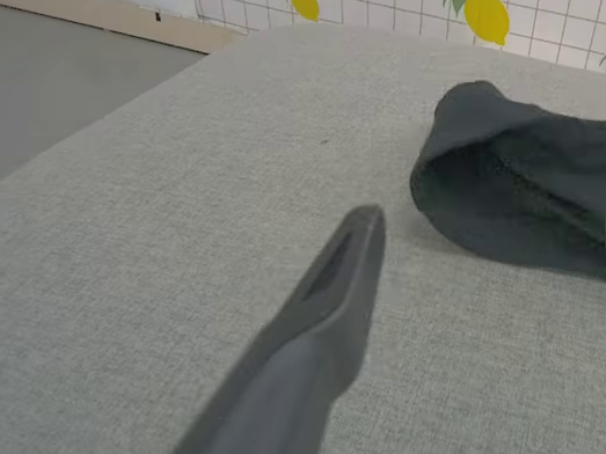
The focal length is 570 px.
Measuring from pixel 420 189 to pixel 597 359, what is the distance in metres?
0.107

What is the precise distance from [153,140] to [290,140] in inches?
2.94

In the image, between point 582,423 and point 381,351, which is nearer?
point 582,423

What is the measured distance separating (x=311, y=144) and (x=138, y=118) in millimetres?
109

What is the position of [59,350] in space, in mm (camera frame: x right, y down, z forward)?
(-84, 44, 238)

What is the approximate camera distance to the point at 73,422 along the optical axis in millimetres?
215

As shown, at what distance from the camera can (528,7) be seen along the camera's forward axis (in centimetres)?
82.2

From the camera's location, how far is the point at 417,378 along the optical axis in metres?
0.201

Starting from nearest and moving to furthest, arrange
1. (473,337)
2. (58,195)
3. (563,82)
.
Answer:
(473,337) → (58,195) → (563,82)

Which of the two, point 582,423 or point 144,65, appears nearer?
point 582,423

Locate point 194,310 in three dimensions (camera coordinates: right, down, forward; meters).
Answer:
(-0.039, 0.032, 0.241)

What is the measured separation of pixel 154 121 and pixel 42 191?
7.3 centimetres

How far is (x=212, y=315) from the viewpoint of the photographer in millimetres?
237

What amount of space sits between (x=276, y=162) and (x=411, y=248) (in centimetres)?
9.6

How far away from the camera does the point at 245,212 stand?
28.0 centimetres

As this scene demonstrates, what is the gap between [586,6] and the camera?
0.773m

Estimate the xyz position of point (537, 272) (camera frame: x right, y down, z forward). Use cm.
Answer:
(9.6, 2.0, 22.4)

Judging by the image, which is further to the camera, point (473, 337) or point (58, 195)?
point (58, 195)

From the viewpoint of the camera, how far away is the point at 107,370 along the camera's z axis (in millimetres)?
227

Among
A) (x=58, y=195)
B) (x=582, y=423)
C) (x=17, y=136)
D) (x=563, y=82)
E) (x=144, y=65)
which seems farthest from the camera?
(x=144, y=65)

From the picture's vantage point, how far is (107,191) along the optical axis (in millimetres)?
308

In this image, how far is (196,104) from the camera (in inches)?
14.58

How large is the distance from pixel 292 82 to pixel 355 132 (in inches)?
3.12
